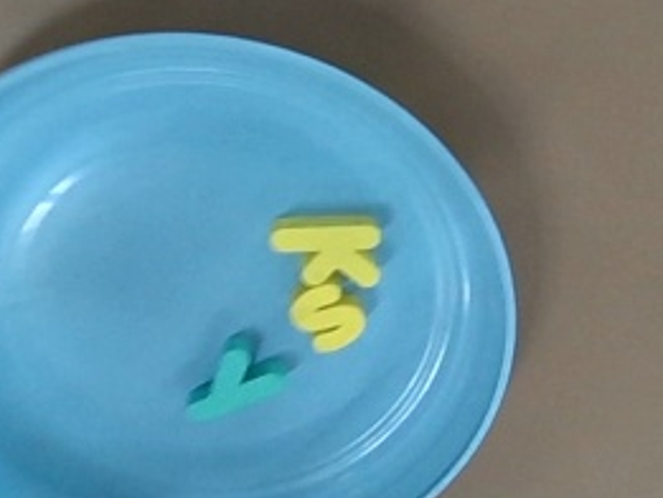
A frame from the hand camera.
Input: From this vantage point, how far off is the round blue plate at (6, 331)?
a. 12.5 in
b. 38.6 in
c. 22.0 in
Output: a
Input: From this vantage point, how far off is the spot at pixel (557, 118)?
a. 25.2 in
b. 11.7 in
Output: b
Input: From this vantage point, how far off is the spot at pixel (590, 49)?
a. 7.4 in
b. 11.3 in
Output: b
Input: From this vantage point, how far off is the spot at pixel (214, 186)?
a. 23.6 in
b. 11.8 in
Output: b
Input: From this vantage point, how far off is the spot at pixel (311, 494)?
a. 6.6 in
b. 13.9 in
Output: b
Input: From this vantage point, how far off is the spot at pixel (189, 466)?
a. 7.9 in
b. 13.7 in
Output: b
